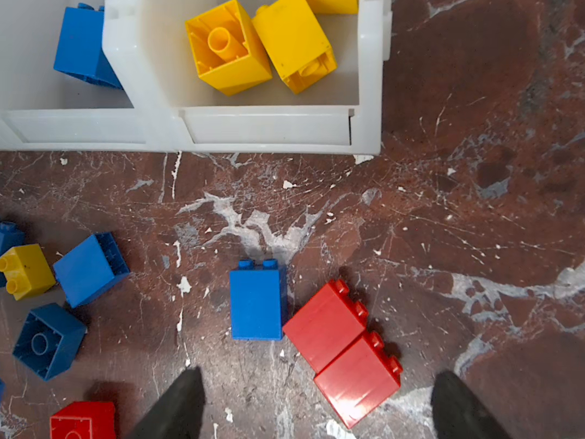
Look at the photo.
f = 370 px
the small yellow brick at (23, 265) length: 4 cm
